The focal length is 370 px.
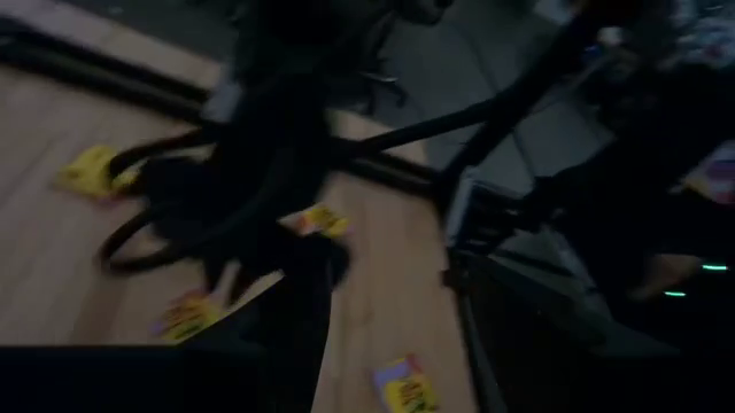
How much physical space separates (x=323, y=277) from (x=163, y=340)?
37.3 centimetres

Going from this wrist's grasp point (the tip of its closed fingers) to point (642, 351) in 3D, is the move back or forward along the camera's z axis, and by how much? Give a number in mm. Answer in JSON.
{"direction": "back", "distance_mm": 54}

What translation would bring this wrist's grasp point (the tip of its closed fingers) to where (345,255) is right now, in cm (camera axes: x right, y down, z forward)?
(-3.1, 2.0, 20.9)

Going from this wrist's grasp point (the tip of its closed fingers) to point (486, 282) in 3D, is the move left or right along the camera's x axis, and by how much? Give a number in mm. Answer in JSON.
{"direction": "right", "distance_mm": 19}

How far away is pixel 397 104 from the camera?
266.7 centimetres

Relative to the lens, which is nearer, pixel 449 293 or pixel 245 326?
pixel 245 326

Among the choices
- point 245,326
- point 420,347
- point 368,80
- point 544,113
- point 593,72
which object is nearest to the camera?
point 245,326

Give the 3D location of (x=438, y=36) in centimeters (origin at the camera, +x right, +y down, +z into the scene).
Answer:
(73.6, -188.2, 399.7)

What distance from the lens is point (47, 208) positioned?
40.9cm

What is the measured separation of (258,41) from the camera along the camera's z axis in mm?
225

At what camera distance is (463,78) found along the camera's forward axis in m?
3.564

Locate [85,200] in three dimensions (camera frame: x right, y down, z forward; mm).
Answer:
(-336, -12, 434)

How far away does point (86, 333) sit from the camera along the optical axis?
0.357m

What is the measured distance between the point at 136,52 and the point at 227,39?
6.082 ft

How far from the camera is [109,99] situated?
1.770ft

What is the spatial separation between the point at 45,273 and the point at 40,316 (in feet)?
0.148

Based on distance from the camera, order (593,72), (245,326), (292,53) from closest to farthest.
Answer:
(245,326)
(292,53)
(593,72)

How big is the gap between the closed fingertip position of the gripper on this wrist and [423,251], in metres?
0.545

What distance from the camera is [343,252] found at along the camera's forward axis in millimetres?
318

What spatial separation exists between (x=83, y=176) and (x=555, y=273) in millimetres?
2198

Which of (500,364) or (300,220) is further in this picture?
(300,220)

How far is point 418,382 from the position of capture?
1.586ft

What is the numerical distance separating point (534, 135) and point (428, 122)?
3276mm

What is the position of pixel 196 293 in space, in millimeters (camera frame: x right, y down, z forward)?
(-198, 95, 423)

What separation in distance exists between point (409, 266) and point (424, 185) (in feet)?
0.656

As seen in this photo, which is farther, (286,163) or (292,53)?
(292,53)

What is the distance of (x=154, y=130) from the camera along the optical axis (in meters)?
0.543
